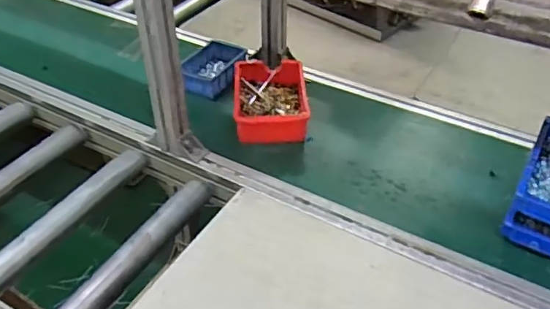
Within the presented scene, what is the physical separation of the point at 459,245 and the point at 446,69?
479 mm

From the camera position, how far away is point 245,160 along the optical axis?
948mm

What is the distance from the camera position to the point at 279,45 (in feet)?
3.69

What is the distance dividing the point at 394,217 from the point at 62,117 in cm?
68.3

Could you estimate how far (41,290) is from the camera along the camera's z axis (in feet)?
5.03

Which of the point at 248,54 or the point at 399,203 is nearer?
the point at 399,203

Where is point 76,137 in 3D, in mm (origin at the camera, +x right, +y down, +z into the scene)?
(-376, -32, 1018)

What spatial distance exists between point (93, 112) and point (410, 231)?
643mm

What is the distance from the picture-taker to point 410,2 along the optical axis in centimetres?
59.7

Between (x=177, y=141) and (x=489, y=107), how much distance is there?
24.27 inches

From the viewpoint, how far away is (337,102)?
1.10m

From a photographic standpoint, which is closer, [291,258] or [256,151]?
[291,258]

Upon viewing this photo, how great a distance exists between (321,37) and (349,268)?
0.66 m

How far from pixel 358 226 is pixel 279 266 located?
0.14 m

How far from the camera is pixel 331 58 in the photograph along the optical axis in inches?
46.32

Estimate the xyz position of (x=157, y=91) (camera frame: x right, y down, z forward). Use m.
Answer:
(-0.186, -0.100, 0.851)

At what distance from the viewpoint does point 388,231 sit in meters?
0.81

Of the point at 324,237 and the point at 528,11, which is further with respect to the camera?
the point at 324,237

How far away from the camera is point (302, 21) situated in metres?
1.30

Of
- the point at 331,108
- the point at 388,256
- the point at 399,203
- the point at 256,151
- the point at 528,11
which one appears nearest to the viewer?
the point at 528,11

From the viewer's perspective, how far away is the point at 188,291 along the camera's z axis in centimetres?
71.5

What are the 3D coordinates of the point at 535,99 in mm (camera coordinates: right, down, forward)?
(508, -107, 1042)

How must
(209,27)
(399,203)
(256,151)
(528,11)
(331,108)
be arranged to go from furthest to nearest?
(209,27) → (331,108) → (256,151) → (399,203) → (528,11)
